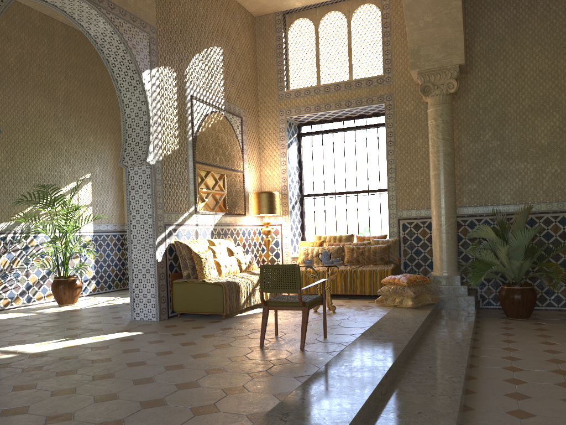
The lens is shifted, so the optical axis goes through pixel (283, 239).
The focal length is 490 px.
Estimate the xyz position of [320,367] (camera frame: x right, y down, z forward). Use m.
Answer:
(0.45, 1.55, 5.95)

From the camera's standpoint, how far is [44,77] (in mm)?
13507

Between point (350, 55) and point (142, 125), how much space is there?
21.5ft

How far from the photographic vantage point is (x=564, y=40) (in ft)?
36.8

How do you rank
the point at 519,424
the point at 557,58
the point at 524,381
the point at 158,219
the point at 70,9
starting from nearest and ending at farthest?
1. the point at 519,424
2. the point at 524,381
3. the point at 70,9
4. the point at 158,219
5. the point at 557,58

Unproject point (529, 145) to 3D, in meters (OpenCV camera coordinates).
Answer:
(5.81, -2.22, 11.54)

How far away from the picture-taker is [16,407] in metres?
4.92

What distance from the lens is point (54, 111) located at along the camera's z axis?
13.8 meters

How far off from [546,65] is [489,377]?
832cm

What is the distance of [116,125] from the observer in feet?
52.8

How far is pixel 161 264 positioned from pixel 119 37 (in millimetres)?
4339

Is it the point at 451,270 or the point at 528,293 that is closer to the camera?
the point at 528,293

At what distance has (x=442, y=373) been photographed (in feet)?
20.3

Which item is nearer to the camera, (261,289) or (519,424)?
(519,424)

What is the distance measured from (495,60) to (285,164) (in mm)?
5918

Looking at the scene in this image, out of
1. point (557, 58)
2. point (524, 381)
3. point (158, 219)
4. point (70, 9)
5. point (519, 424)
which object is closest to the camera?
point (519, 424)

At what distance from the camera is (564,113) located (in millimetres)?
11245

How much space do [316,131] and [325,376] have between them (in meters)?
10.2

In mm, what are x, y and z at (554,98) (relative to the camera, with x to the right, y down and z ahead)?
(6269, -3271, 11316)

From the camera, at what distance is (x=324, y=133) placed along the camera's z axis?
14.5m

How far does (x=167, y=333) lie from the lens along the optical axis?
8462 mm

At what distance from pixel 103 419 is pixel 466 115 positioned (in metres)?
10.8

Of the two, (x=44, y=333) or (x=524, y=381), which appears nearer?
(x=524, y=381)
